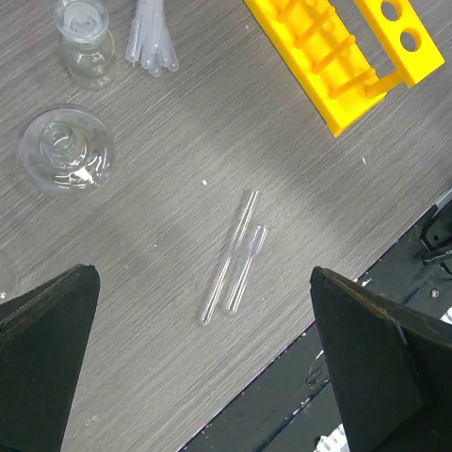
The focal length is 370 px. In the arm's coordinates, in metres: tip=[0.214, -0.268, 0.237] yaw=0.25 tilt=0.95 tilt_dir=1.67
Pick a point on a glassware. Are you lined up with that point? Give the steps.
Glassware: pixel (65, 146)
Spot straight below the gripper: (159, 259)
Offset right in the picture: about -0.078 m
Offset up in the picture: about 0.088 m
Picture right, in the arm's axes = (cos(yaw), sin(yaw)) = (cos(0.25), sin(0.25)) = (0.969, 0.247)
Picture up, in the arm's axes = (-sin(yaw), cos(yaw)) = (-0.247, 0.969)
Move = offset right * picture right + offset up * picture up = -0.078 * (0.969, 0.247) + 0.088 * (-0.247, 0.969) = (-0.097, 0.066) m
Goal = tip + move = (0.214, -0.268) + (-0.097, 0.066) = (0.117, -0.202) m
Length of the move = sqrt((-0.097)^2 + 0.066^2) = 0.117 m
Lined up (within 0.02 m)? 0.117 >= 0.02, so no
